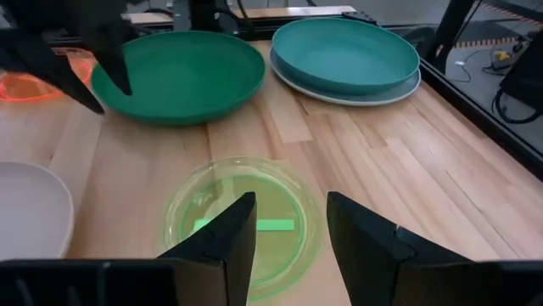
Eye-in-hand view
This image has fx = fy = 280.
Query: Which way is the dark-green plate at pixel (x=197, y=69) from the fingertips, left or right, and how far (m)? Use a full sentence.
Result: To be in line with the dark-green plate at pixel (x=197, y=69), the fingertips should slide 0.132 metres to the left.
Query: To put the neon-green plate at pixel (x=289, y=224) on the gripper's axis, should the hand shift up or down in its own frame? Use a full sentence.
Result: For pointing at the neon-green plate at pixel (x=289, y=224), the required vertical shift in the gripper frame is down.
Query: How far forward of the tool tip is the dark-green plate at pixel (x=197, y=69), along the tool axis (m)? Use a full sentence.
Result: The dark-green plate at pixel (x=197, y=69) lies ahead of the gripper tips, along the gripper axis, by 0.383 metres.
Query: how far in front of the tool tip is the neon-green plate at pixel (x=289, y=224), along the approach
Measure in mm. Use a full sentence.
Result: The remaining forward travel before the fingers are even with the neon-green plate at pixel (x=289, y=224) is 136 millimetres.
